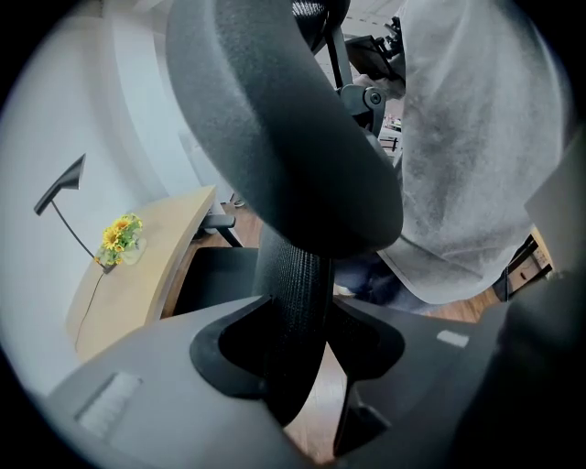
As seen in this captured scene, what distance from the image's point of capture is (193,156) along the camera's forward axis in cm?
134.2

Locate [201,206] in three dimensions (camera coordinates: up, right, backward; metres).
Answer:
(0.109, -0.406, -0.540)

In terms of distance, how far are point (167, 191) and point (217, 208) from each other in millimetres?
815

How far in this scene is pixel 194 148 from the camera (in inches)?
51.53

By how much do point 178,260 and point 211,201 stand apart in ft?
1.128

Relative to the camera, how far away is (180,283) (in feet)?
3.429

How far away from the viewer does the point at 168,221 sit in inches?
19.40

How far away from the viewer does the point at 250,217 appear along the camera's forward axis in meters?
1.579

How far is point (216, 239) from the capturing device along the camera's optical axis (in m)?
1.380

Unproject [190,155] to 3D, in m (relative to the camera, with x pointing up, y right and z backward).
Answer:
(0.924, -1.248, -1.322)

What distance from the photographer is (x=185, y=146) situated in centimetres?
124.8

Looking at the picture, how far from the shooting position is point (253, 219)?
5.072ft

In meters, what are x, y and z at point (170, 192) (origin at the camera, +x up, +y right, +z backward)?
(0.367, -1.171, -1.033)

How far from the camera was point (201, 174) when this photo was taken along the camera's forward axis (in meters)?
1.494
